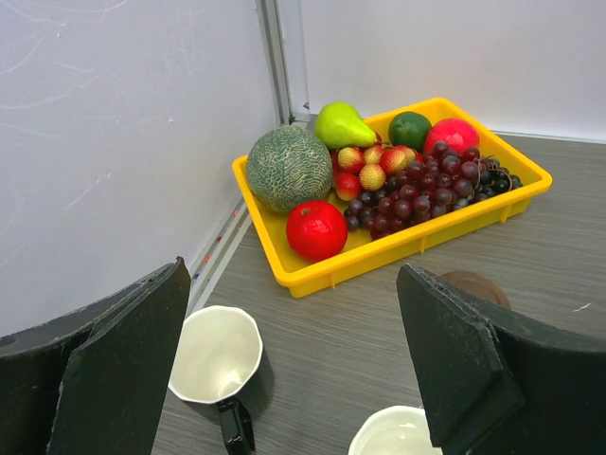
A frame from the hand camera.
Find the depth of the point at (413,13). Roughly is fine. Reply in plain English.
=> The camera is 0.57m from the point at (413,13).
Find the depth of the point at (16,120). Roughly is fine. Reply in plain English.
=> The camera is 0.29m from the point at (16,120).
Find the depth of the point at (186,169). Roughly is fine. Reply in plain English.
=> The camera is 0.51m from the point at (186,169).
Find the depth of the point at (83,34). Roughly is fine. Reply in plain English.
=> The camera is 0.33m from the point at (83,34).
Find the depth of the point at (233,249). Roughly is fine. Reply in plain English.
=> The camera is 0.52m from the point at (233,249).
Find the depth of the point at (481,293). Roughly is fine. Reply in plain English.
=> The camera is 0.42m from the point at (481,293).
